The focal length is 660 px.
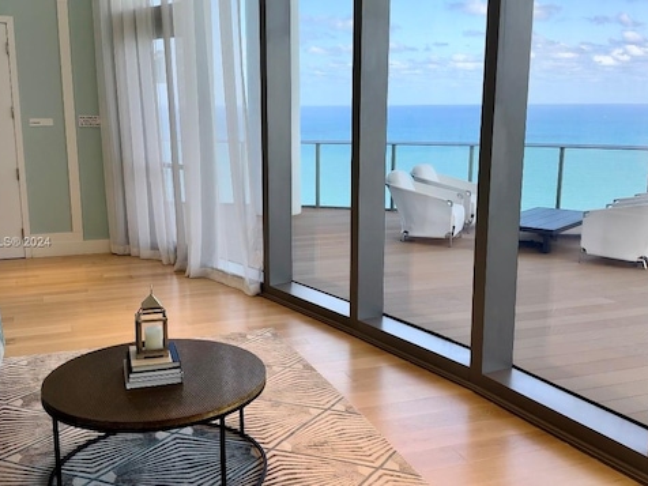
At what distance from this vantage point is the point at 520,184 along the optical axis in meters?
3.21

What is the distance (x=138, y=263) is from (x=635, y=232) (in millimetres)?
4502

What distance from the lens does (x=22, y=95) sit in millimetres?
6129

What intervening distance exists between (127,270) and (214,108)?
1.77m

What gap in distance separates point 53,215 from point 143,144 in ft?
3.93

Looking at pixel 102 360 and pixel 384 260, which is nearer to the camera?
pixel 102 360

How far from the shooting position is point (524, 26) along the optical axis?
3.06 meters

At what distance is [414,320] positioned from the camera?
4.13 m

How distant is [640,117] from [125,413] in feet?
7.56

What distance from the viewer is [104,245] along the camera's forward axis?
6.64 meters

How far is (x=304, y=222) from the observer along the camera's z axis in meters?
5.29

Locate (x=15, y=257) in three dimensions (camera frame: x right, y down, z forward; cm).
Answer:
(-300, 15, 635)

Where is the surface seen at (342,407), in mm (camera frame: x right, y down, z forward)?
(86, 775, 3115)

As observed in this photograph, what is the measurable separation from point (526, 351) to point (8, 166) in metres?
5.06

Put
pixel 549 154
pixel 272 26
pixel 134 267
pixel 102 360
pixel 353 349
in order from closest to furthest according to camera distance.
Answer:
pixel 102 360, pixel 549 154, pixel 353 349, pixel 272 26, pixel 134 267

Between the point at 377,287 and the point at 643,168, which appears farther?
the point at 377,287

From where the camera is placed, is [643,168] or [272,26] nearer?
[643,168]

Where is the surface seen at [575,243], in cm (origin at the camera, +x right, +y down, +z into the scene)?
(122, 0, 325)

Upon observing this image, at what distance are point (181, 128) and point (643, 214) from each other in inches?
149

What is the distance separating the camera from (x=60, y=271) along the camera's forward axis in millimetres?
5857

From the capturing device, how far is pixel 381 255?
13.8 ft

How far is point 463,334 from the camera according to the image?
381cm

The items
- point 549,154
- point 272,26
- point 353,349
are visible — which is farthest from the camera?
point 272,26
